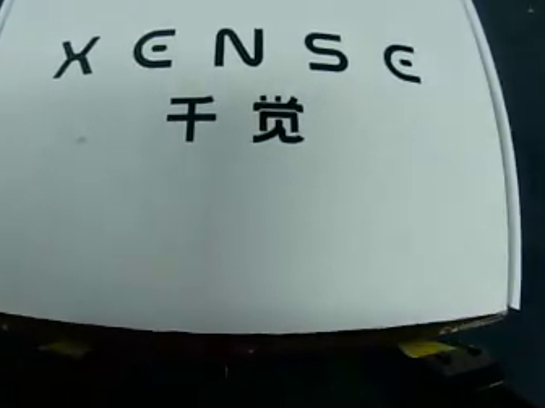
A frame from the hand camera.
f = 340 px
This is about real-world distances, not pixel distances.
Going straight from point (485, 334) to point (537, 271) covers 2.0 inches.
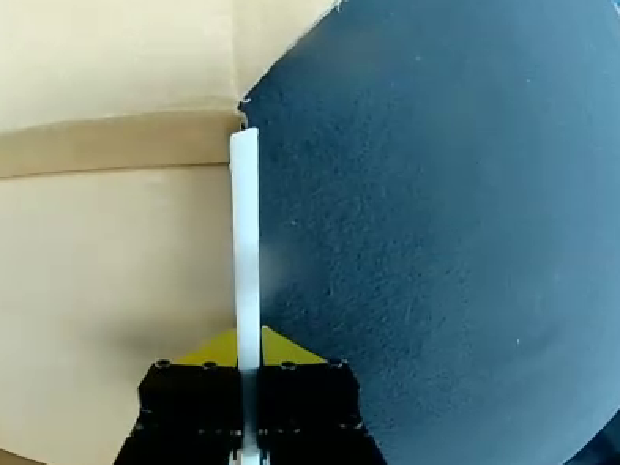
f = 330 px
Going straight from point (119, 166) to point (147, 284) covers 1.6 inches.
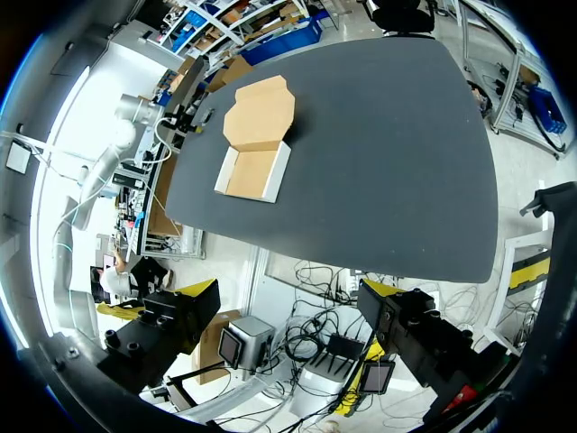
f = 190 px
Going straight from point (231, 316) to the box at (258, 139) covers 51.7 inches.
